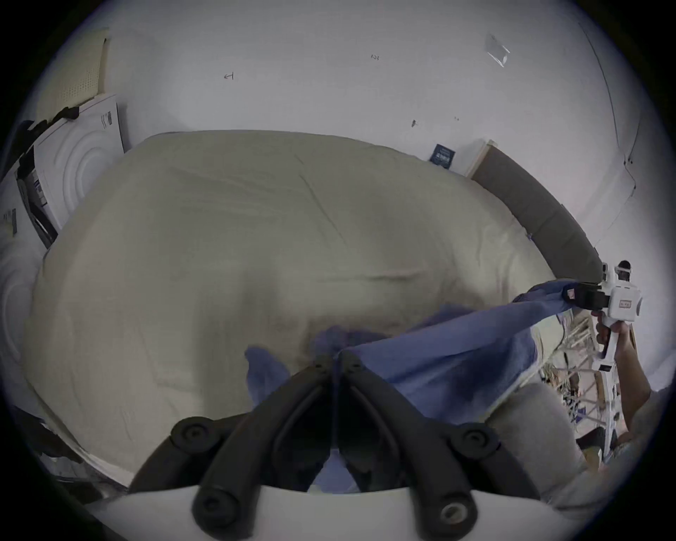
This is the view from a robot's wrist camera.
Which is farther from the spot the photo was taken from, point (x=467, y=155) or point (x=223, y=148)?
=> Point (x=467, y=155)
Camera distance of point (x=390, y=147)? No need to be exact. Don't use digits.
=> Ninety-eight centimetres
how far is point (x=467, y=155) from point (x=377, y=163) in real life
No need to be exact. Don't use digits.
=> Ninety-one centimetres
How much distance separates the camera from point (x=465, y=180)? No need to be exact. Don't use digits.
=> One hundred centimetres
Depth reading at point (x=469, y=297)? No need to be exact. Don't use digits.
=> Thirty-eight centimetres
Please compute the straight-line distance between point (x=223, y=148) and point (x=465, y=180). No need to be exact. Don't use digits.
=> One hundred twenty-eight centimetres
